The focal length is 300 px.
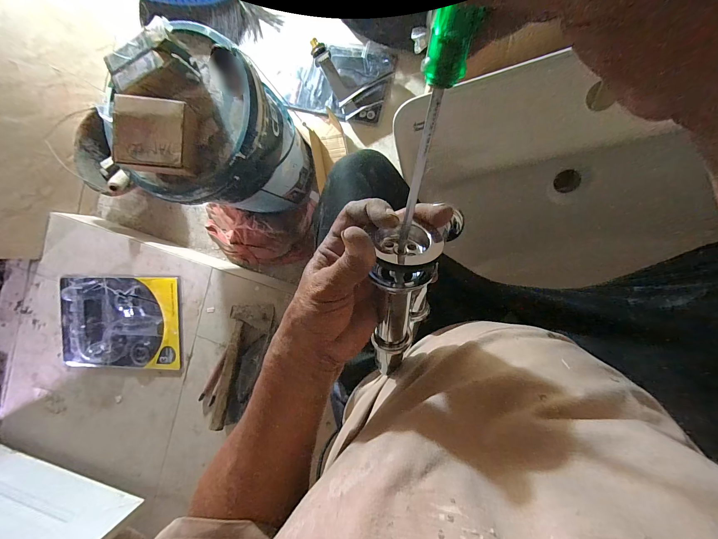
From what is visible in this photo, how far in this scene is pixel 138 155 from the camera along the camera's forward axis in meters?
0.502

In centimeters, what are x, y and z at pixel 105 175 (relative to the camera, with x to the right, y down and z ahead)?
(-74.3, -27.5, 89.1)

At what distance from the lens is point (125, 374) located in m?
0.891

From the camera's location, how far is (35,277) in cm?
94.9

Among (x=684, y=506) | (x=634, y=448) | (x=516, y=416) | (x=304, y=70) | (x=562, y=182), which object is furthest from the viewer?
(x=304, y=70)

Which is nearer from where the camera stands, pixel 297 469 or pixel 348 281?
pixel 348 281

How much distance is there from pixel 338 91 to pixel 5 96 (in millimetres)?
865

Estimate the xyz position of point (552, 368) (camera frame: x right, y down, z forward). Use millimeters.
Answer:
(168, 86, 262)

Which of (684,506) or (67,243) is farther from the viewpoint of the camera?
(67,243)

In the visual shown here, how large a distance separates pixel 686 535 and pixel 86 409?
128.6 cm

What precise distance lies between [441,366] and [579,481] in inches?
4.92

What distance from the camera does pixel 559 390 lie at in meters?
0.242

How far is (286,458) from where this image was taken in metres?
0.267

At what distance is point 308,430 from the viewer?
0.275m

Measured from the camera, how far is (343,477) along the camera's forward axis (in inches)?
7.73

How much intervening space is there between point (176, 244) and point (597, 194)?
1143 mm

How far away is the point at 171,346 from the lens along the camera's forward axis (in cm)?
85.6

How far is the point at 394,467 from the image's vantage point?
19.0cm

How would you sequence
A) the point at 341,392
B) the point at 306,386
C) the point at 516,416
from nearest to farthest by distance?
the point at 516,416, the point at 306,386, the point at 341,392

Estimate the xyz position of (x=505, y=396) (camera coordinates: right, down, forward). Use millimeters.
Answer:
(117, 101, 242)

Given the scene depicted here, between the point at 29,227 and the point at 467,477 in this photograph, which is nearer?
the point at 467,477

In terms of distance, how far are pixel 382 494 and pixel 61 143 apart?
1.189m

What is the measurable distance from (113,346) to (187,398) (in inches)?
10.50
